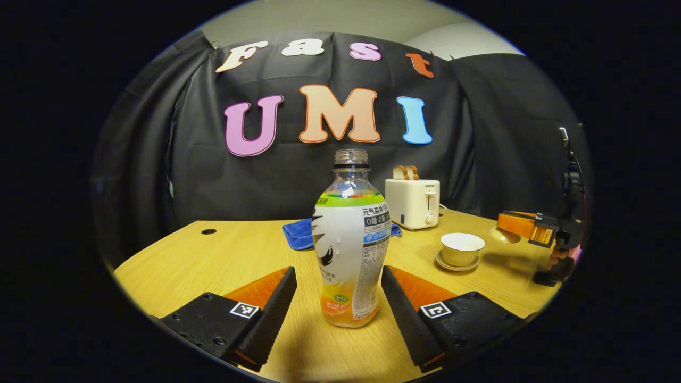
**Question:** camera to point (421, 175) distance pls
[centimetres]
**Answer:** approx. 76.3cm

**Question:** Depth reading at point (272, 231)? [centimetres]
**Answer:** approx. 47.8cm

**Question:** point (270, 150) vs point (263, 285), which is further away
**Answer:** point (270, 150)

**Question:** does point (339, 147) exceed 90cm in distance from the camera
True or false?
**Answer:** false

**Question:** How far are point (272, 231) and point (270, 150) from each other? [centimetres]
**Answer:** approx. 36.2cm

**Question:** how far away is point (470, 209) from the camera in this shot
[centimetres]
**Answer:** approx. 86.6cm

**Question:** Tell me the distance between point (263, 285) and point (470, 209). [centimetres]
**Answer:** approx. 117.8cm

